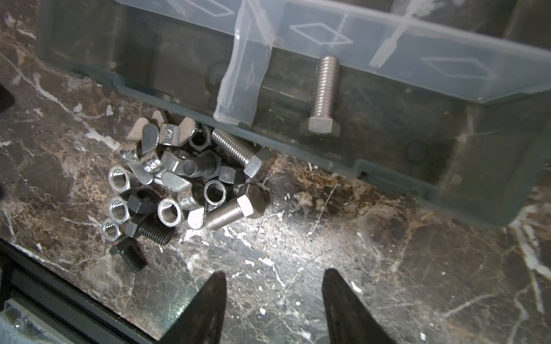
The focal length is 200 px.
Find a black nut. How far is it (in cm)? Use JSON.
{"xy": [142, 202], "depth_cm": 16.6}
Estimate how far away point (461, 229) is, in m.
0.135
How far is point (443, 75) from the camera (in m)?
0.109
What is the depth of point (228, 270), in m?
0.176
